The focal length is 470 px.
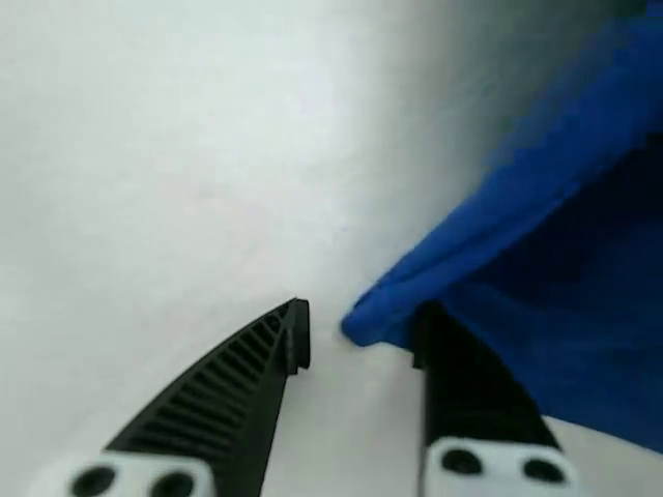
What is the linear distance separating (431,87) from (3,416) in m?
0.157

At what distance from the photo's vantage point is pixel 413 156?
0.118 meters

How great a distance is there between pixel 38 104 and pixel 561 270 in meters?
0.141

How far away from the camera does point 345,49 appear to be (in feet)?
0.364

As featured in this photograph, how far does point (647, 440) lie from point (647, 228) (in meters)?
0.067

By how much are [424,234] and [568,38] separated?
0.184 feet

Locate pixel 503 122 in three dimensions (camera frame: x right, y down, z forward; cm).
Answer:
(4.2, -3.1, 11.5)

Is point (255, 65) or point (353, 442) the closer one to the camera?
point (255, 65)

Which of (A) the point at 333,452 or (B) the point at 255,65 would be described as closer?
(B) the point at 255,65

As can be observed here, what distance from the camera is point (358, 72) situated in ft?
0.369

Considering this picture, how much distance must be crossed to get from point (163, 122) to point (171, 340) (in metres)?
0.061

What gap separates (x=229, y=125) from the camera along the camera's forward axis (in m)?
0.117

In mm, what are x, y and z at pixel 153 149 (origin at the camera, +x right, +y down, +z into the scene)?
(-45, -25, 119)

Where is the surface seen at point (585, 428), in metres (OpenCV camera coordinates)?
(0.075, 0.053, 0.138)

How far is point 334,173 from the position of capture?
120 mm

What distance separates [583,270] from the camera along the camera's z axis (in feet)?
0.410

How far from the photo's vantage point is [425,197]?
0.397 feet

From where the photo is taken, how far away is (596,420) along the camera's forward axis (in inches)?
5.38

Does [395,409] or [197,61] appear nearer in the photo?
[197,61]

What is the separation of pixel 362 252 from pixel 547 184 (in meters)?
0.049

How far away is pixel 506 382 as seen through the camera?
0.312 feet
